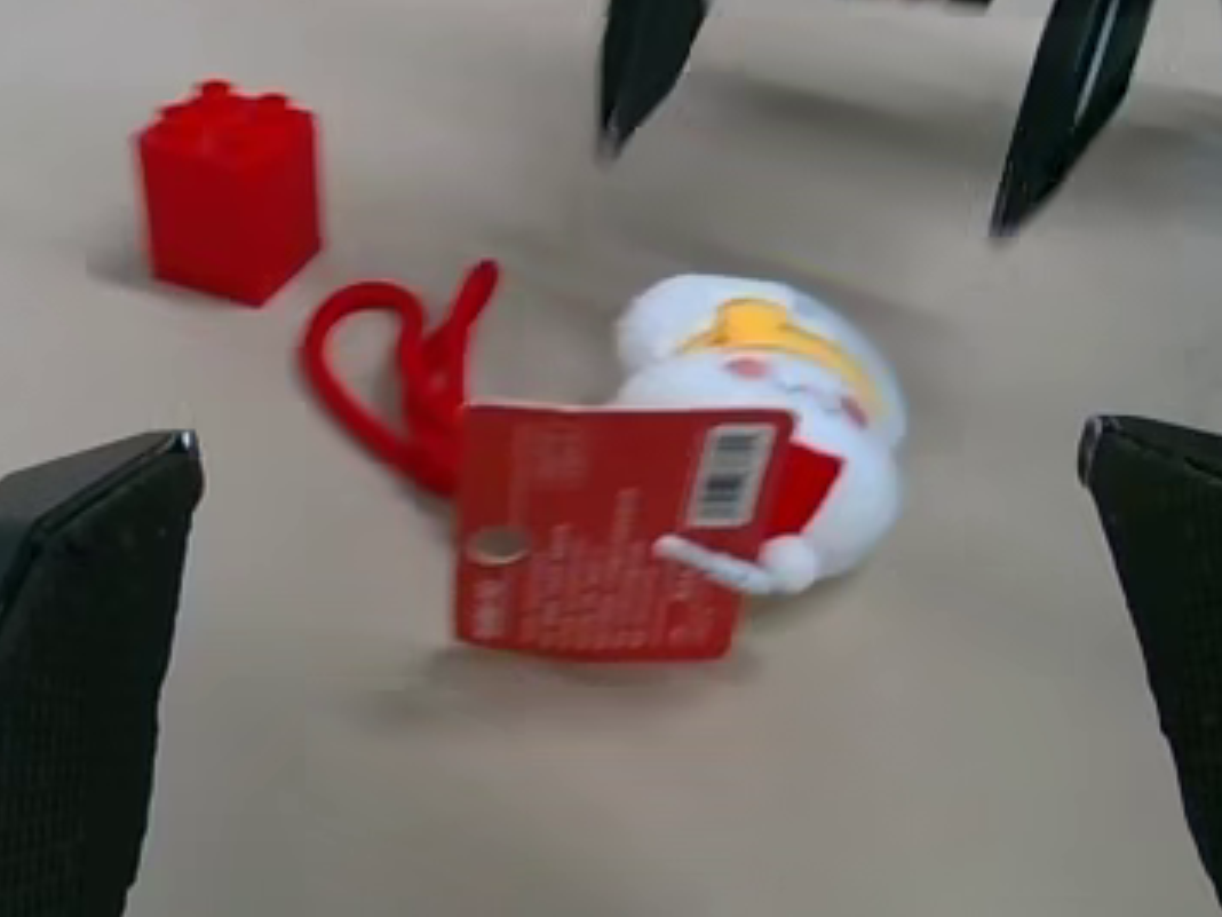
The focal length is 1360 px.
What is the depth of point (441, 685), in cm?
23.1
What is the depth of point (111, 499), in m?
0.085
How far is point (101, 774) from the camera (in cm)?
7.9
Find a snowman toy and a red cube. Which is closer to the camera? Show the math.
Snowman toy: pixel (705, 341), depth ≈ 25.0 cm
Red cube: pixel (231, 163), depth ≈ 29.2 cm
Compare the depths: 25.0 < 29.2
Answer: snowman toy
